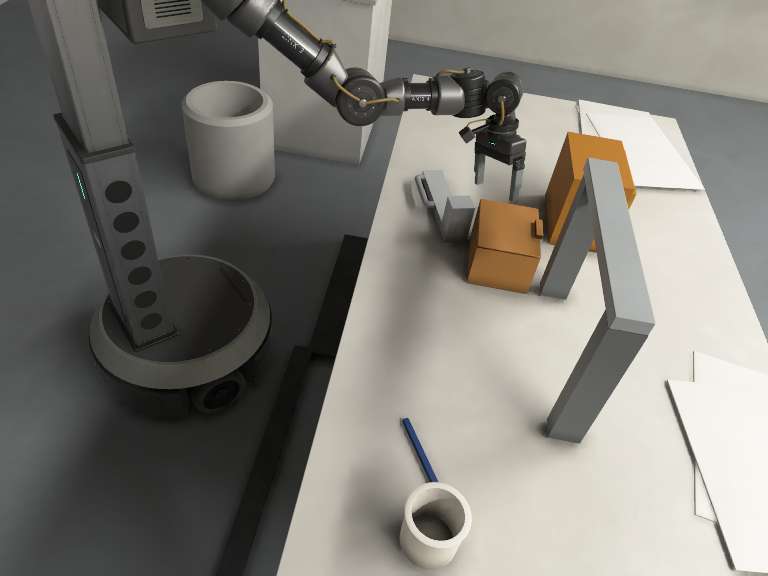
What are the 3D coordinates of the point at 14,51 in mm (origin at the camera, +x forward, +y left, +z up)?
(3469, 2154, 1378)

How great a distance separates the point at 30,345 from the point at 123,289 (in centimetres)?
70.1

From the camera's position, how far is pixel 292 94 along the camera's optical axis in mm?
2796

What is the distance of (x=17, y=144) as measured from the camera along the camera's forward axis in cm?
282.7

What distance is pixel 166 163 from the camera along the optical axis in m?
2.844

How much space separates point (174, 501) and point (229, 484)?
0.510ft

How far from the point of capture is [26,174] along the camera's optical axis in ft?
8.771

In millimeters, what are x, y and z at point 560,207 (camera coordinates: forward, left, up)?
(1460, -433, 197)

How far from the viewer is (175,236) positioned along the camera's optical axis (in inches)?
97.86

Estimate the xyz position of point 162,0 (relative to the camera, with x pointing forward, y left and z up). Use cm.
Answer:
(111.8, 41.6, 54.0)

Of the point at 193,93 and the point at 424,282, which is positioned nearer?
the point at 424,282

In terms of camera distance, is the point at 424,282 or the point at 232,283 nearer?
the point at 424,282

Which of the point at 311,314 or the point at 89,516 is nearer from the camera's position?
the point at 89,516

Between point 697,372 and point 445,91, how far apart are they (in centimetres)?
78.8

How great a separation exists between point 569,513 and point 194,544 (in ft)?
3.537

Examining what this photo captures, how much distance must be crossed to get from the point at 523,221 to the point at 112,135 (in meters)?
0.943

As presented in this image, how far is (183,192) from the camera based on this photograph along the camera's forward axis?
2.700m

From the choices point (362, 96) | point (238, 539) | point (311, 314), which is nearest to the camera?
point (362, 96)

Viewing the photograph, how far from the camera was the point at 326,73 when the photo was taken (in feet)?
3.688

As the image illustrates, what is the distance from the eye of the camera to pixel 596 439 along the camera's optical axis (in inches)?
43.85

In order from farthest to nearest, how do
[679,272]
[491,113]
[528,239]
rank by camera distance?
[491,113] → [679,272] → [528,239]

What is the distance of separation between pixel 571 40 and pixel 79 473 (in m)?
3.802

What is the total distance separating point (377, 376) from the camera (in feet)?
3.819
